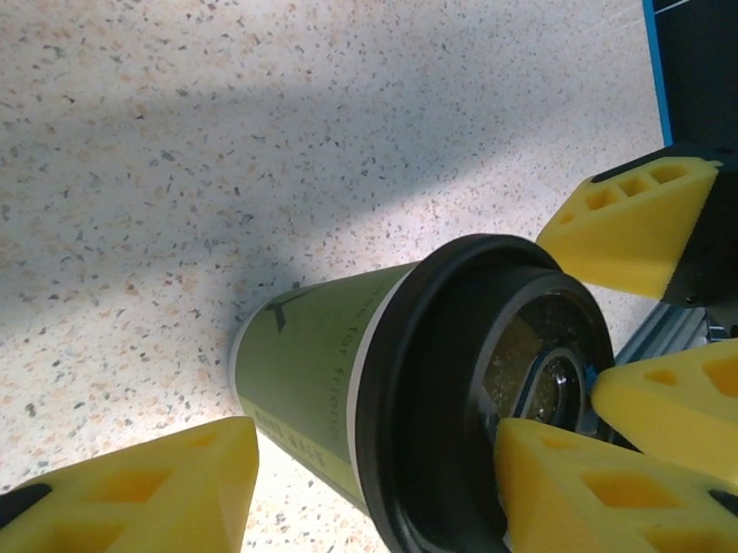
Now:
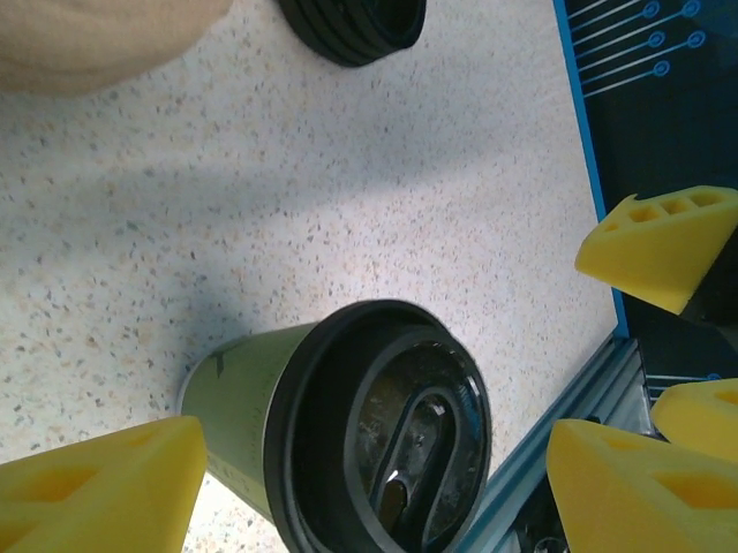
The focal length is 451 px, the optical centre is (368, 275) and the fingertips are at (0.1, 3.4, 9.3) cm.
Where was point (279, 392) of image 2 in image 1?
[373, 352]
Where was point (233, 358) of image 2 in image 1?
[296, 311]
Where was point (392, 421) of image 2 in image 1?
[515, 390]
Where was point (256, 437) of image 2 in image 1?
[338, 403]
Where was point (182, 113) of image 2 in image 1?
[216, 21]
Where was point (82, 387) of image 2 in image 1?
[124, 340]
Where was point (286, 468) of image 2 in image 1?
[387, 456]
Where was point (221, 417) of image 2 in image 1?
[286, 374]
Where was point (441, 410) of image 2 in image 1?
[562, 379]
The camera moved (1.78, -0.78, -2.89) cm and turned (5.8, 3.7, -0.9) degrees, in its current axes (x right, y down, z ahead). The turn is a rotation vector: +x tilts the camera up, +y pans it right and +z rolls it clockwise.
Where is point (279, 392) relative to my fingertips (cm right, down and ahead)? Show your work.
In image 1: (373, 352)
Lens distortion: small
Without the rotation = (373, 352) rotated by (-5.8, -3.7, 0.9) degrees = (342, 400)
Disparity in x = 342 - 279 = 63 px
Pixels from centre = 342 - 368 = -26 px
Depth = (focal length * move right - pixels from centre * move ahead) / disparity = (451 * 1.78 - (-26) * (-2.89)) / 63 = (802.78 - 75.14) / 63 = 727.64 / 63 = 11.5 cm
Right of the camera = (x - centre x) * depth / focal length = (279 - 368) * 11.5 / 451 = -2.3 cm
Down from the camera = (y - centre y) * depth / focal length = (392 - 275) * 11.5 / 451 = 3.0 cm
From the fingertips = (right, down, depth) - fingertips = (-2.3, 3.0, 11.5) - (0.1, 3.4, 9.3) = (-2.4, -0.4, 2.2) cm
Between the fingers? no
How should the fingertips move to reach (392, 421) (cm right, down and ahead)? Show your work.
In image 1: (515, 390)
Lens distortion: small
Without the rotation = (515, 390) rotated by (-5.8, -3.7, 0.9) degrees = (485, 440)
Disparity in x = 485 - 392 = 93 px
Pixels from centre = 485 - 368 = 117 px
Depth = (focal length * move right - pixels from centre * move ahead) / disparity = (451 * 1.78 - 117 * (-2.89)) / 93 = (802.78 - (-338.13)) / 93 = 1140.91 / 93 = 12.3 cm
Right of the camera = (x - centre x) * depth / focal length = (392 - 368) * 12.3 / 451 = 0.7 cm
Down from the camera = (y - centre y) * depth / focal length = (421 - 275) * 12.3 / 451 = 4.0 cm
From the fingertips = (right, down, depth) - fingertips = (0.7, 4.0, 12.3) - (0.1, 3.4, 9.3) = (0.6, 0.6, 3.0) cm
Between the fingers? no
